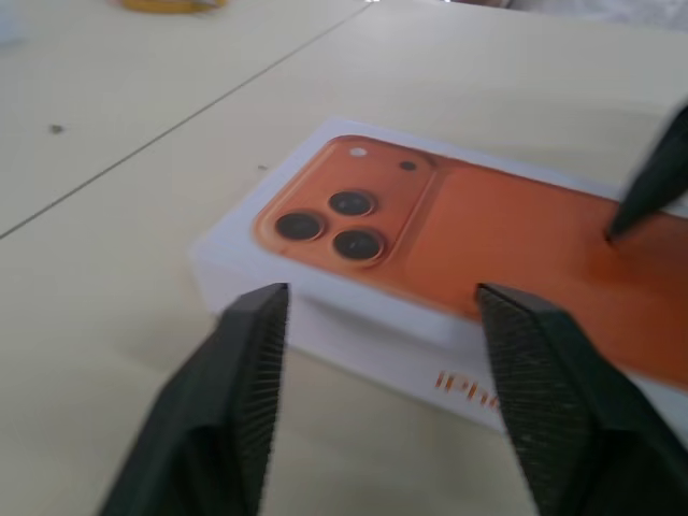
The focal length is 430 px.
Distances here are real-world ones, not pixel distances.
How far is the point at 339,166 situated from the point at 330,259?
52mm

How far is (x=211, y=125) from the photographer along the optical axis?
240 millimetres

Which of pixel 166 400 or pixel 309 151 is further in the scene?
pixel 309 151

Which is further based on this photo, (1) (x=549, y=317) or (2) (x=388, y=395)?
(2) (x=388, y=395)

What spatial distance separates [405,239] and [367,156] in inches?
1.90

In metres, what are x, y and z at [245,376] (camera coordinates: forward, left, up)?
(0.066, 0.015, -0.018)

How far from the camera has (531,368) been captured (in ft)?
0.244

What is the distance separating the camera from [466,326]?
10.7 cm

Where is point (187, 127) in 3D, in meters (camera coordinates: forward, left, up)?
(0.238, 0.087, 0.074)

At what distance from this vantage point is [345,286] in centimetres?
11.7

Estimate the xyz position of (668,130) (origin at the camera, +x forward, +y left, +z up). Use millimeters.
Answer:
(122, -94, 37)

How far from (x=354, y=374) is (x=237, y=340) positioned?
0.057 metres

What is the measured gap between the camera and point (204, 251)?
134 millimetres

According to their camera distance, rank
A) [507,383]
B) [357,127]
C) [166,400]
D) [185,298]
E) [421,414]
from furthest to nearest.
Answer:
1. [357,127]
2. [185,298]
3. [421,414]
4. [507,383]
5. [166,400]

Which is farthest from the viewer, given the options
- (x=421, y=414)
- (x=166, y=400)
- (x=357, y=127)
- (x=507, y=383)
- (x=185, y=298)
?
(x=357, y=127)

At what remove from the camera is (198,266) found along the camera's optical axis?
134mm

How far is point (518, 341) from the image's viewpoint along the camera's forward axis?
0.082 meters

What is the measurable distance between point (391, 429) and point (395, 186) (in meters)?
0.084

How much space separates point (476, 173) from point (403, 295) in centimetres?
7.0

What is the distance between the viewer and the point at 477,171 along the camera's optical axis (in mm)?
161

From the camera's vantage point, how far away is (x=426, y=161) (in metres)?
0.167

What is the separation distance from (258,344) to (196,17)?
42.7 cm

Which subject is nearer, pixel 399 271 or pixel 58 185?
pixel 399 271
